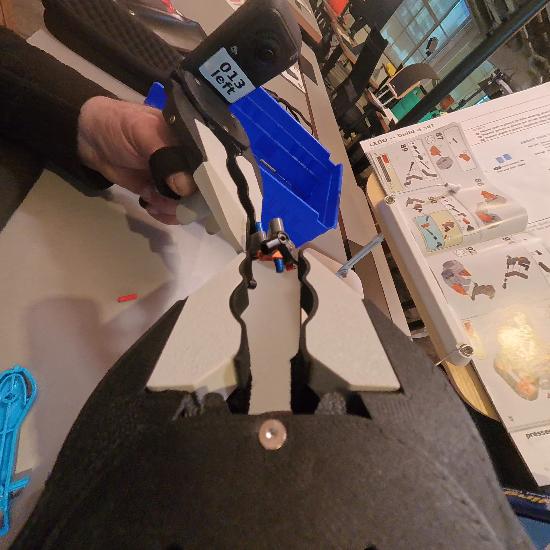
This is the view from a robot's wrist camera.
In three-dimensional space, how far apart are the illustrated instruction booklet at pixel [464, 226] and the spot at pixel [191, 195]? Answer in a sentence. In the real scene, the illustrated instruction booklet at pixel [464, 226] and the spot at pixel [191, 195] are separated by 30.8 cm, point to point.
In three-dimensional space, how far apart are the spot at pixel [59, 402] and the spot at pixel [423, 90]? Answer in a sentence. In the real scene, the spot at pixel [59, 402] and the spot at pixel [423, 90] are separated by 362.2 cm, point to point.
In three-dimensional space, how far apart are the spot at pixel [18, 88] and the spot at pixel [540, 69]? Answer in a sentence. In the real scene, the spot at pixel [18, 88] and the spot at pixel [540, 69] are separated by 829.2 cm, point to point.
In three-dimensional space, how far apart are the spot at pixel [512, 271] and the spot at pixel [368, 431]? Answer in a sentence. In the real scene, the spot at pixel [512, 271] and the spot at pixel [368, 431] are separated by 31.9 cm, point to point.
